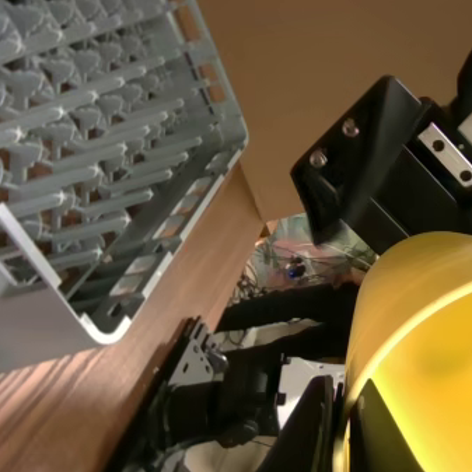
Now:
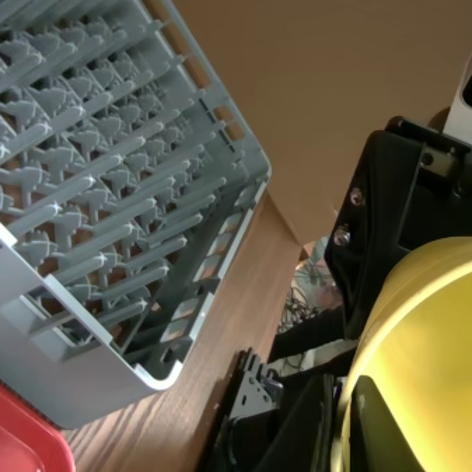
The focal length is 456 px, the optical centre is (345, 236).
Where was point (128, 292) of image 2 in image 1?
[81, 238]
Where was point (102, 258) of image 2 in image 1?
[62, 196]
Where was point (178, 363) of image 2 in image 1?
[127, 319]
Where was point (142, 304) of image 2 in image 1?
[96, 252]
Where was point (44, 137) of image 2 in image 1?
[13, 56]
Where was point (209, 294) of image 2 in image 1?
[168, 254]
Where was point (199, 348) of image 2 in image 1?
[147, 308]
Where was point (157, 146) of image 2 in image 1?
[133, 92]
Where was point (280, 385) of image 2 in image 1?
[224, 358]
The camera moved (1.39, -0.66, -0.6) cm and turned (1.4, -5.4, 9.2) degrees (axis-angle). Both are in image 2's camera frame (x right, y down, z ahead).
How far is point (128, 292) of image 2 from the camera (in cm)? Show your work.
In image 1: (81, 238)
Lens distortion: small
With the camera's turn undone = (81, 238) rotated by (-1.4, 5.4, -9.2) degrees = (139, 286)
Parallax in x = 139 − 128 = 11 px
Pixels from centre = 139 − 345 = -206 px
Depth = (focal length × move right − pixels from centre × move ahead) ÷ parallax = (456 × 1.39 − (-206) × (-0.6)) ÷ 11 = (633.84 − 123.6) ÷ 11 = 510.24 ÷ 11 = 46.4 cm
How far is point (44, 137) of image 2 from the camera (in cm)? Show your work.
In image 1: (13, 56)
Lens distortion: too large to triangulate
Estimated depth ≈ 44.1 cm
